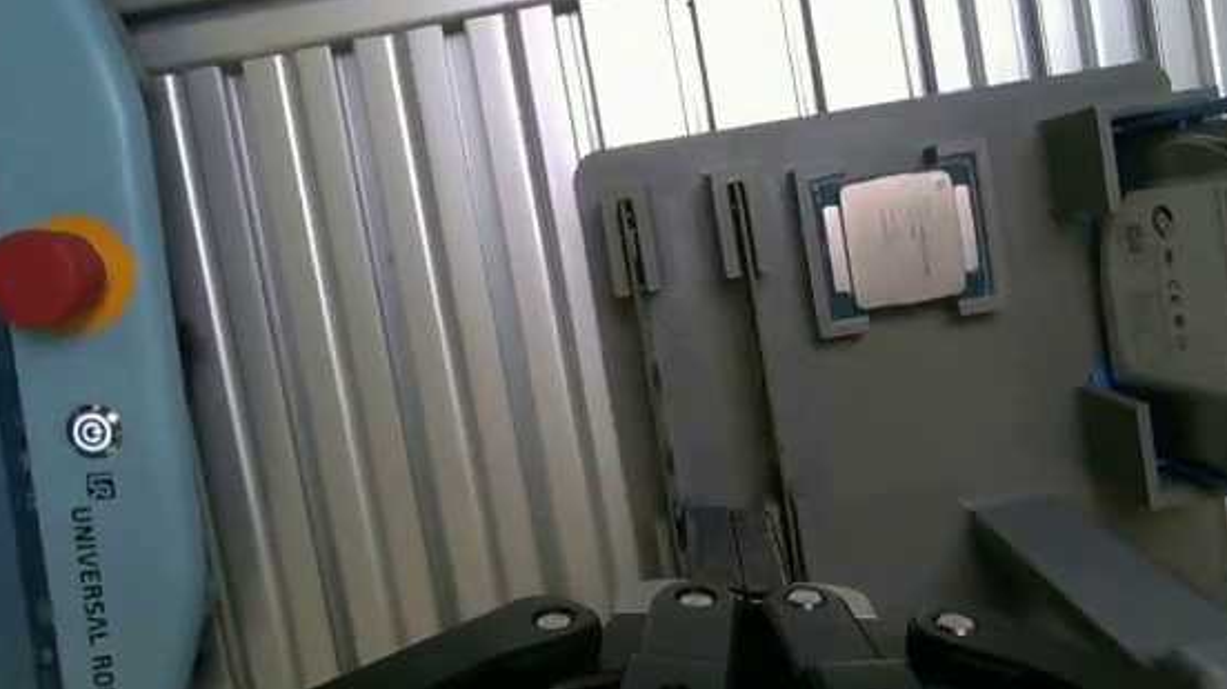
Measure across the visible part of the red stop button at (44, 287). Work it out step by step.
Real size: about 2.9 cm
Edge pixels: (44, 230), (44, 327)
Size in the image = 327 - 230 = 97 px
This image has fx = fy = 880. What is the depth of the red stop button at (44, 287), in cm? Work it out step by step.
Distance = focal length * real size / size in the image = 880 * 2.9 / 97 = 26.3 cm
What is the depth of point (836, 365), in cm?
30.4
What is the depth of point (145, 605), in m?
0.279
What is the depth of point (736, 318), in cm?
30.5
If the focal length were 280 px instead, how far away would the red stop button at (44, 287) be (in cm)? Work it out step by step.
Distance = focal length * real size / size in the image = 280 * 2.9 / 97 = 8.4 cm
